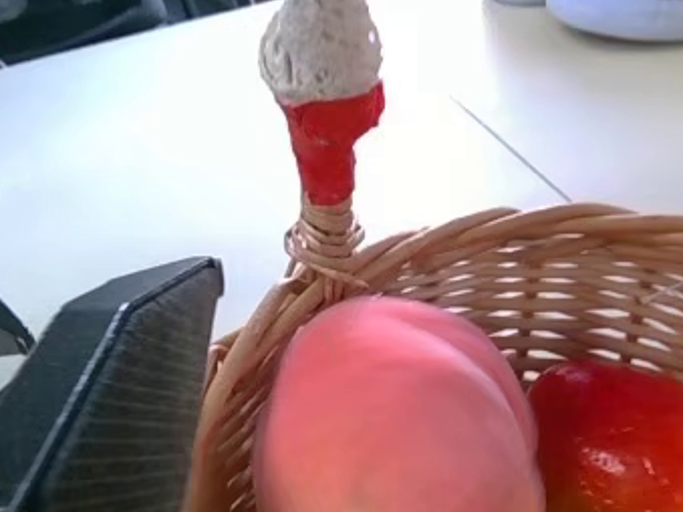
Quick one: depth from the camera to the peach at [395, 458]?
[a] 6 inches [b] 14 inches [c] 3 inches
[a] 6 inches
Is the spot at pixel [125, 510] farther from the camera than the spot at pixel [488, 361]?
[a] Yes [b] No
[b] No
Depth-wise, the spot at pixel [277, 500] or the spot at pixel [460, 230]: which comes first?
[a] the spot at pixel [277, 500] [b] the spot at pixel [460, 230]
[a] the spot at pixel [277, 500]
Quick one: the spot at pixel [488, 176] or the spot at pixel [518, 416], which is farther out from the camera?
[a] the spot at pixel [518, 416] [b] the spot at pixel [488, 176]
[b] the spot at pixel [488, 176]
